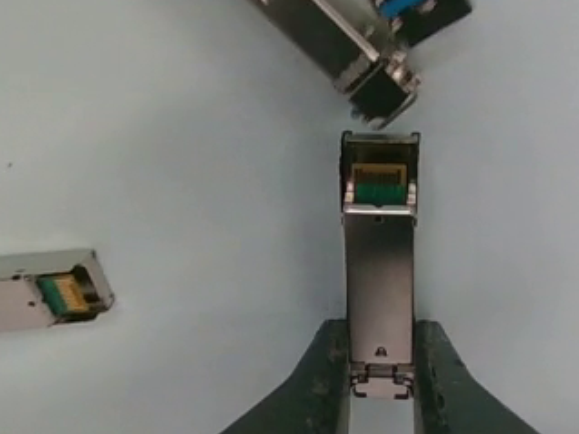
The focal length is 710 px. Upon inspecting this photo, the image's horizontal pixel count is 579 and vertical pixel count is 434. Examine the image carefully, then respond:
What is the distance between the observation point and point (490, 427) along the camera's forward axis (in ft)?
0.286

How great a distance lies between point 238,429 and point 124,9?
0.074 metres

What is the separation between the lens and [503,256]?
0.138 meters

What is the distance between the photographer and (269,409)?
0.098 metres

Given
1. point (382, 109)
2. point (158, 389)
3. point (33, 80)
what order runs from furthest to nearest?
point (158, 389), point (33, 80), point (382, 109)

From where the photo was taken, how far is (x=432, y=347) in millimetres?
125

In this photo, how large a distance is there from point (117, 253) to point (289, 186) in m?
0.041

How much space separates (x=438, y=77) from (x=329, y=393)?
5.7 centimetres

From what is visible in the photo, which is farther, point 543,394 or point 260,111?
point 543,394

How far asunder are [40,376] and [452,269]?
101mm

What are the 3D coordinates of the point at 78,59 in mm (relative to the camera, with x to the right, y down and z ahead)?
(-37, -28, 133)

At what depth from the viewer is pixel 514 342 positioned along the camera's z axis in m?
0.147

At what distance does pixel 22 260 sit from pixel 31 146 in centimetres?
2.6

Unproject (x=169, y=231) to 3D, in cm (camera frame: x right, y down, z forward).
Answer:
(-2.4, 0.3, 14.8)

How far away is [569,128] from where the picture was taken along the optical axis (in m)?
0.123

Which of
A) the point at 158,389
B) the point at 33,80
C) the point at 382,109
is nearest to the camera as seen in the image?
the point at 382,109

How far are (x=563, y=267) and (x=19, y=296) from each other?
4.37 inches

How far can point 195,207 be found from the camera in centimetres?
14.4

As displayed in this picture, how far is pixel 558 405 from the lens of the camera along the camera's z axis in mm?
154

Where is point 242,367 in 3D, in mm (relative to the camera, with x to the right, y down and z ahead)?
(-10, 34, 163)

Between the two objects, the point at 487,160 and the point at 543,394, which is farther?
the point at 543,394

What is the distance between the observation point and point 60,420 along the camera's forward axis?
0.181 metres

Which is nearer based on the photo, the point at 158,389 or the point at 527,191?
the point at 527,191
